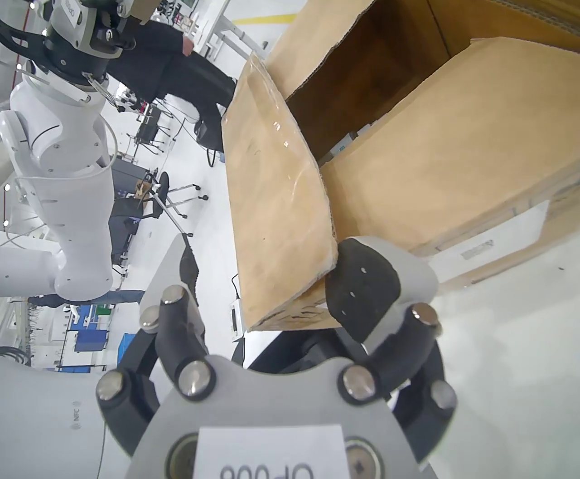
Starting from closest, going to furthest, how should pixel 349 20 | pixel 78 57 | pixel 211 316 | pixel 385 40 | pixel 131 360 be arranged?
pixel 131 360, pixel 349 20, pixel 78 57, pixel 385 40, pixel 211 316

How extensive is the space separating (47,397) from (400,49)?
64.1 centimetres

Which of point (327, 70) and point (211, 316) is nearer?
point (327, 70)

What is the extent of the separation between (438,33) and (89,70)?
341 mm

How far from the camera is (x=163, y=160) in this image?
4.071 m

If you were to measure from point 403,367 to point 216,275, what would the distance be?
6.474 ft

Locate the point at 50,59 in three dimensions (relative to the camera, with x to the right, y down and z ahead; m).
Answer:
(-0.212, -0.164, 0.180)

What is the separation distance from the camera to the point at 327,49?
0.561 ft

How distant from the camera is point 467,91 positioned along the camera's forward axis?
0.327 feet

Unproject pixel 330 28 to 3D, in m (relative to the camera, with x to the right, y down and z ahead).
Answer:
(0.045, -0.177, 0.175)

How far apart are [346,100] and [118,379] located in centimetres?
35.9

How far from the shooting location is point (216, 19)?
1.471 meters

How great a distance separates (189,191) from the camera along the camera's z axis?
2.943 metres

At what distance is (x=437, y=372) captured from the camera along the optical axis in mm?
69

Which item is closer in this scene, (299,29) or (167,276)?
(167,276)

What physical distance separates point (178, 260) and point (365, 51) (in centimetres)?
33.1

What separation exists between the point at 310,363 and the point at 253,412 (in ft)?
2.503

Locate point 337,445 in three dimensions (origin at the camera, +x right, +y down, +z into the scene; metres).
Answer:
(0.013, 0.046, 0.045)

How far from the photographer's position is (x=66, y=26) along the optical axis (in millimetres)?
162

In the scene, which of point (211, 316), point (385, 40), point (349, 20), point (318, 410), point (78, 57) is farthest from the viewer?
point (211, 316)

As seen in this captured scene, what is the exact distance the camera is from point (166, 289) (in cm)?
8.5

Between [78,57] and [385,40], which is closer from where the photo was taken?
[78,57]

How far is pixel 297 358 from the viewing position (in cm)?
74.4
